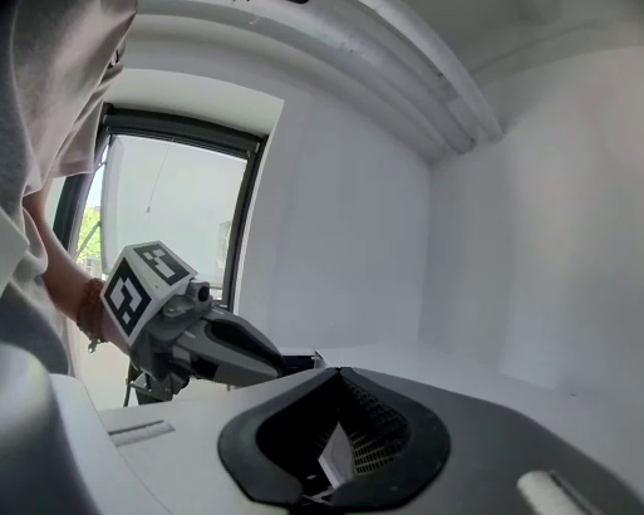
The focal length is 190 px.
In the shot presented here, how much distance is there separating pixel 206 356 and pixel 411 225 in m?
1.134

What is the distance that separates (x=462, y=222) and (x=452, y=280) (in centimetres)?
34.2

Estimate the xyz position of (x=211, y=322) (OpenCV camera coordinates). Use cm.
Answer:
(-11.4, 6.3, 17.4)

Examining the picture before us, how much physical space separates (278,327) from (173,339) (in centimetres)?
57.7

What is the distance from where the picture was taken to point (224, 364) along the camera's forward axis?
0.460ft

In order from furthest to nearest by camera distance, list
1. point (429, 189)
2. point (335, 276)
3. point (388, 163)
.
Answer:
point (429, 189)
point (388, 163)
point (335, 276)

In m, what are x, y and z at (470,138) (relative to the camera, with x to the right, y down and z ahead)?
(0.869, -0.754, 0.881)

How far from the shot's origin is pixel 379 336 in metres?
0.906

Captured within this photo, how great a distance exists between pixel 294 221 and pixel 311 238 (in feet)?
0.312

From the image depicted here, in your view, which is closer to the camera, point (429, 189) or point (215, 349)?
point (215, 349)

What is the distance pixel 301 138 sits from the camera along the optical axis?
700mm

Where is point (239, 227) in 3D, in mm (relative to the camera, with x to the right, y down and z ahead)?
(-363, -133, 812)

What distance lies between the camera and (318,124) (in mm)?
804

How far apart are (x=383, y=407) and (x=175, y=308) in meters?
0.186

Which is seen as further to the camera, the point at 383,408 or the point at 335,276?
the point at 335,276

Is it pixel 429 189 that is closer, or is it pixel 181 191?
pixel 181 191

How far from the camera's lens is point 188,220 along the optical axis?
77.2 cm

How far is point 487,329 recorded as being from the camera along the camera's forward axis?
69.8 cm

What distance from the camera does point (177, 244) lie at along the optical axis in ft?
2.459

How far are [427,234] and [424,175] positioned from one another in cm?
41.2

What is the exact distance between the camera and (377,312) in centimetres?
90.3

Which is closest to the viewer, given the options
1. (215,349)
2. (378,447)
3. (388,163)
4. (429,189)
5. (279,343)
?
(378,447)

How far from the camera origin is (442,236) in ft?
3.409
